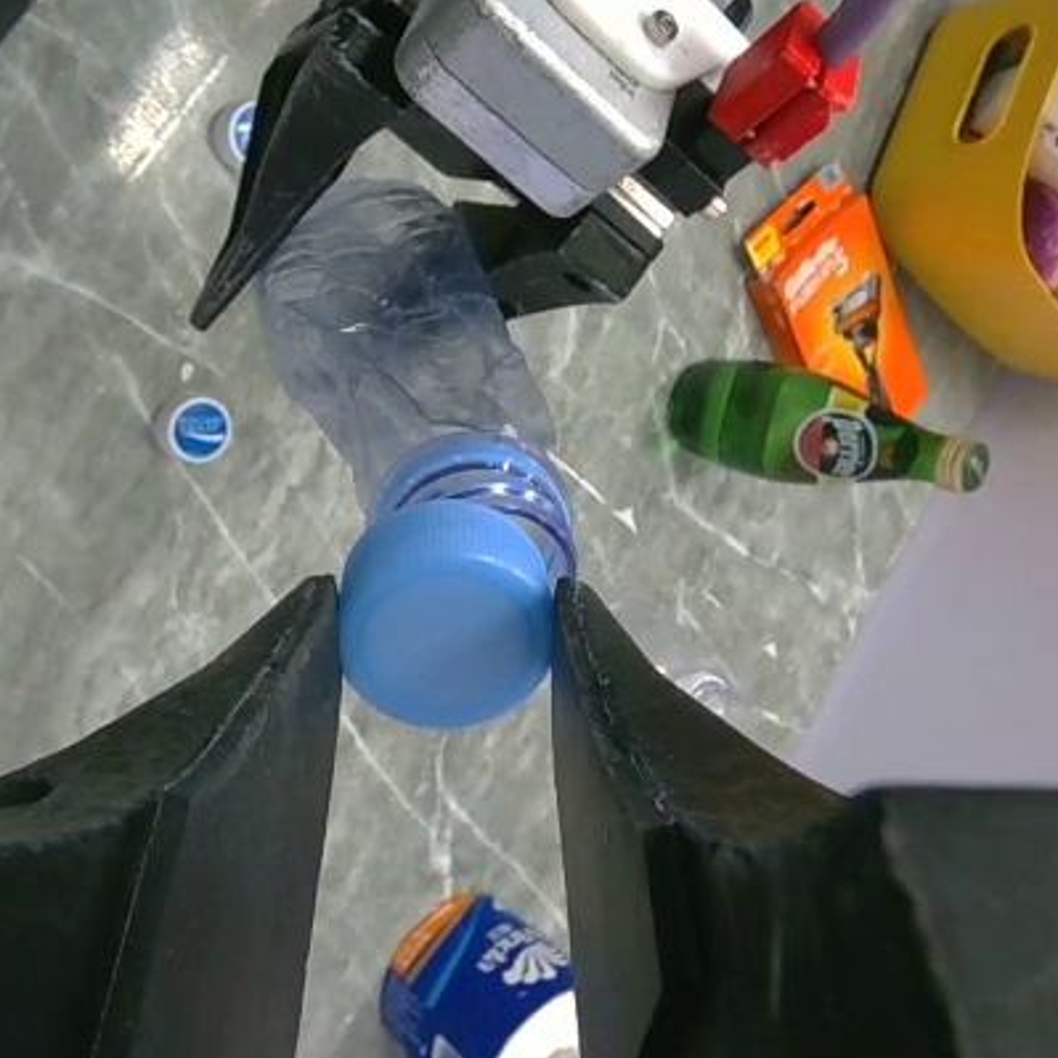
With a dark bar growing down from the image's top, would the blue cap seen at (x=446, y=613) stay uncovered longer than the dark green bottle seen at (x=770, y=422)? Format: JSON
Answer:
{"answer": "yes"}
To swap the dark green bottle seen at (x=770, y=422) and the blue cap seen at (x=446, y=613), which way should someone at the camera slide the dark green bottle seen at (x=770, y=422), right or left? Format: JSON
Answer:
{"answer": "left"}
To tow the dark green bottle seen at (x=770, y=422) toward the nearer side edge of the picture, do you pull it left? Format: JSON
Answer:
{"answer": "no"}
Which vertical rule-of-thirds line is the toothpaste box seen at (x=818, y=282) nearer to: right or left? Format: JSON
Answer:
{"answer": "right"}
